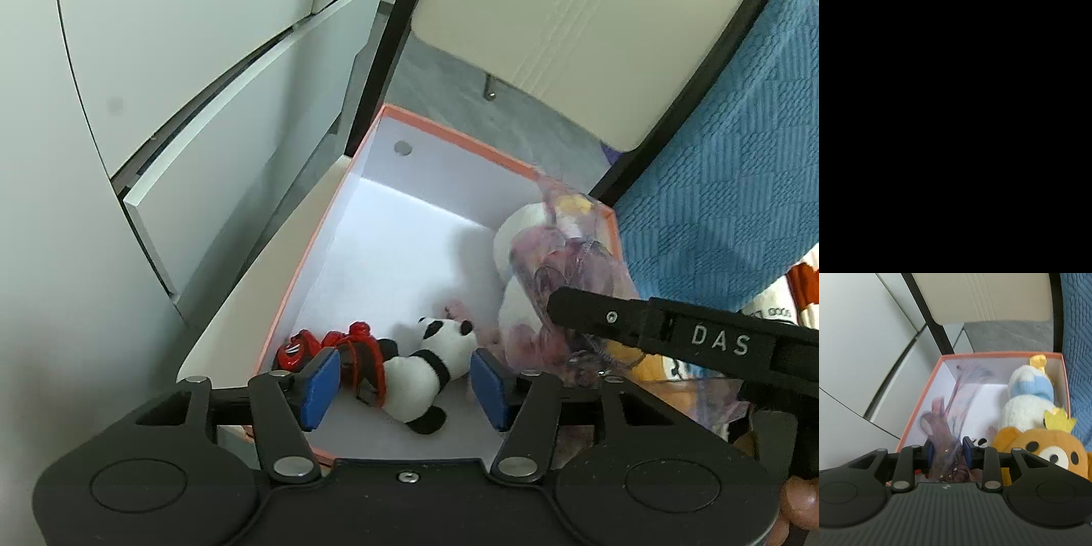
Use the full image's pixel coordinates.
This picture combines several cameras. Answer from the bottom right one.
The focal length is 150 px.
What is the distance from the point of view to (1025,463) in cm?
7.4

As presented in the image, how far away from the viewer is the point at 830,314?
0.229 meters

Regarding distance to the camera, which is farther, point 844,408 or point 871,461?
point 844,408

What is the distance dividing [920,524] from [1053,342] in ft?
1.136

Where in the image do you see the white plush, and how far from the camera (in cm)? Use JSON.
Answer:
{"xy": [1026, 402], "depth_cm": 21.3}

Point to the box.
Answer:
[922, 397]

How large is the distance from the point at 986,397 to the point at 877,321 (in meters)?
0.367

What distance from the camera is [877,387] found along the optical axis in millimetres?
404

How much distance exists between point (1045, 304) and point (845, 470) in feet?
1.146

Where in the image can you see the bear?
[1041,449]

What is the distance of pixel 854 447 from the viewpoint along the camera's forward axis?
13.48 inches

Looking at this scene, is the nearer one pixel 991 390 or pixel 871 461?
pixel 871 461

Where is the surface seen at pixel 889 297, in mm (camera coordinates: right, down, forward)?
(-199, -347, 368)

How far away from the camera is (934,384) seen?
36.5 cm

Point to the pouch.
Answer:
(945,437)

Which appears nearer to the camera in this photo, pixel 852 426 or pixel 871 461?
pixel 871 461

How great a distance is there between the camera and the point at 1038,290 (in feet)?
0.636

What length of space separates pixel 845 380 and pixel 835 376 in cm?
3.0

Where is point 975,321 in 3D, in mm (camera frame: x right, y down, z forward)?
(47, -204, 324)

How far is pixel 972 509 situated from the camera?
4.6 centimetres

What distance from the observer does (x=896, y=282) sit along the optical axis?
14.37 inches
